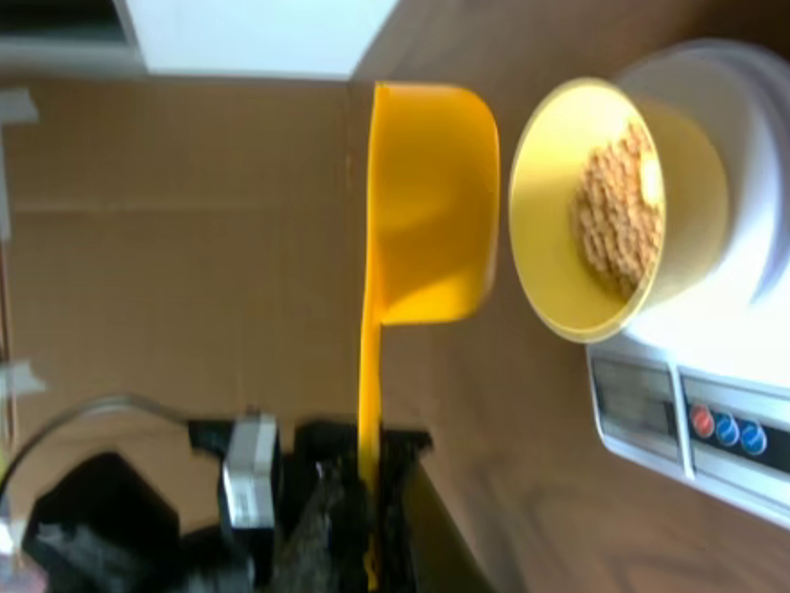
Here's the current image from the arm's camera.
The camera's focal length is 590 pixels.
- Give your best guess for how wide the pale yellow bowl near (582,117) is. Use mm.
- About 113 mm.
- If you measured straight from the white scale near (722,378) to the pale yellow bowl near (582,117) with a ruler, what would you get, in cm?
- About 14.2 cm.
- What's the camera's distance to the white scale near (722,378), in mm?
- About 272 mm.
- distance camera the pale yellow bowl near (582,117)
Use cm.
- About 28.9 cm.
